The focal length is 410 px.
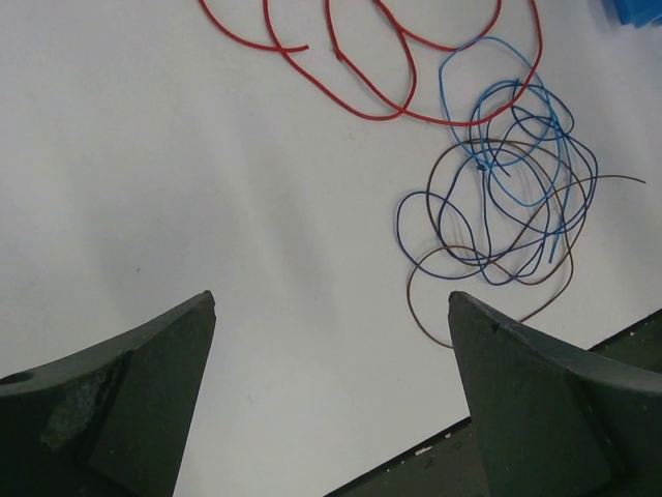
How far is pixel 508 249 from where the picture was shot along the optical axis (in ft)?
1.17

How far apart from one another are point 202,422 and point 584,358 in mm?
274

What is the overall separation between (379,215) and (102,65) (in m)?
0.23

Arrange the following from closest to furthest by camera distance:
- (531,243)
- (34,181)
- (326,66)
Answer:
(34,181), (326,66), (531,243)

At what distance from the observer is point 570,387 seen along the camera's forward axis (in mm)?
73

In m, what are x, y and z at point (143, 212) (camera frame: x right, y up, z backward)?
(-0.136, 0.028, -0.285)

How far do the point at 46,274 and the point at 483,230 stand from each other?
0.34 metres

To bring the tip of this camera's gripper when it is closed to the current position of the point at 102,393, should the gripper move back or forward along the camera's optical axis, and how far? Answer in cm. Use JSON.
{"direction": "back", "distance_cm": 7.2}

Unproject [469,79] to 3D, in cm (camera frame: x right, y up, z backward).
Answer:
(11.8, 15.1, -35.1)

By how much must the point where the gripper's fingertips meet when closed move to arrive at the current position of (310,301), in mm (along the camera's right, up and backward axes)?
(-16, -21, -164)

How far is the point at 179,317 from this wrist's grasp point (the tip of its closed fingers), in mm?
54

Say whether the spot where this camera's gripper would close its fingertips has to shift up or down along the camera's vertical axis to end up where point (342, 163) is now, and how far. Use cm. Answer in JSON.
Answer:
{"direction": "up", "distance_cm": 8.8}

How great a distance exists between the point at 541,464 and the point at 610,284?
37.4 cm

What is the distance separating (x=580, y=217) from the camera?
0.36m

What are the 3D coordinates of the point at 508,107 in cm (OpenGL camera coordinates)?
(15.6, 13.0, -35.9)

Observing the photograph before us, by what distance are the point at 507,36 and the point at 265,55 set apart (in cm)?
22.0

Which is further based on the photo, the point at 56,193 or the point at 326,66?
the point at 326,66

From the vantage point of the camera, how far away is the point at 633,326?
389mm

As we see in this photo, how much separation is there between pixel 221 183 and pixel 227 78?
0.262ft

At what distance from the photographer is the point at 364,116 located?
32.7 centimetres

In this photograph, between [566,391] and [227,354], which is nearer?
[566,391]

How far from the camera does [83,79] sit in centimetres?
27.8

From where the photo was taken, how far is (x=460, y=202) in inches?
13.63

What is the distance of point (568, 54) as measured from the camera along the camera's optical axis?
0.38 meters

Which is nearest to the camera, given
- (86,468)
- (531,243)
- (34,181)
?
(86,468)

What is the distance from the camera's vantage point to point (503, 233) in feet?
1.17

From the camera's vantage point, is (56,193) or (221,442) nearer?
(56,193)
